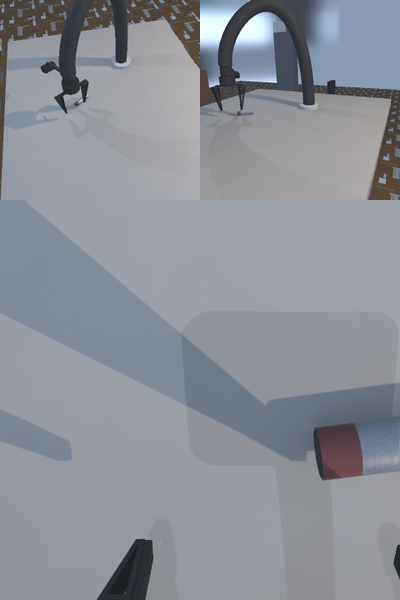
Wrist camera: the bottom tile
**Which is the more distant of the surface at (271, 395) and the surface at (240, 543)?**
surface at (240, 543)

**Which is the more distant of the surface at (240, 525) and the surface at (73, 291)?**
surface at (240, 525)

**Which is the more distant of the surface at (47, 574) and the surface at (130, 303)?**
surface at (47, 574)

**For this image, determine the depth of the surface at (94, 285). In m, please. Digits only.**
0.153

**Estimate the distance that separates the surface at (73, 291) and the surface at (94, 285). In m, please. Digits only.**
0.007

